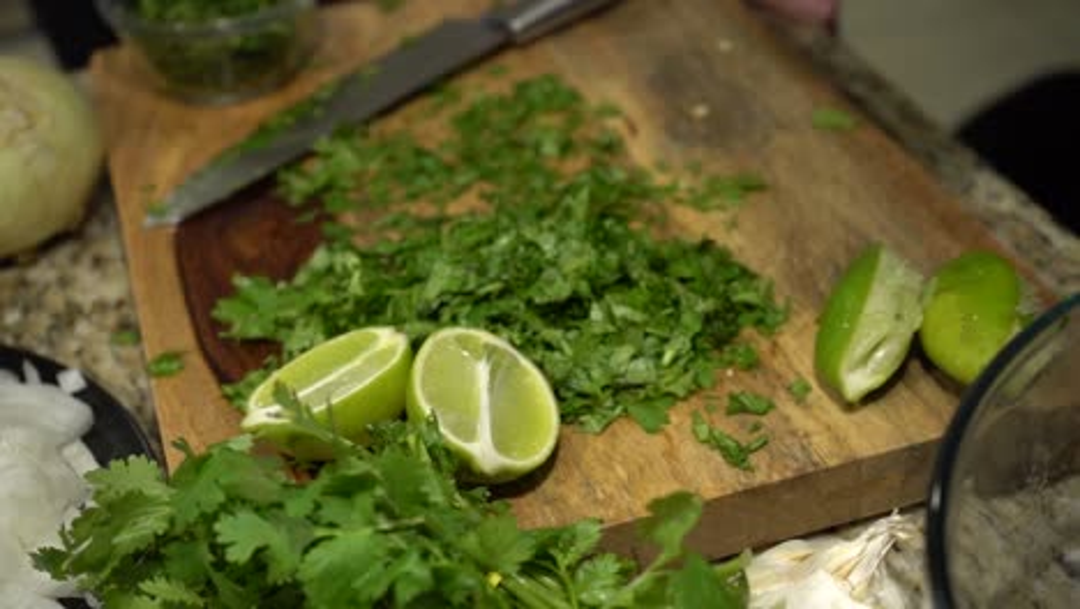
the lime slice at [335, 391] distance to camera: 63 cm
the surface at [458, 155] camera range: 79 cm
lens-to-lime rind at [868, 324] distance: 65 cm
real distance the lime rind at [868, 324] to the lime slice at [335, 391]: 17 cm
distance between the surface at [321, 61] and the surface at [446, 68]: 7 cm
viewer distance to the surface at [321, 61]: 87 cm
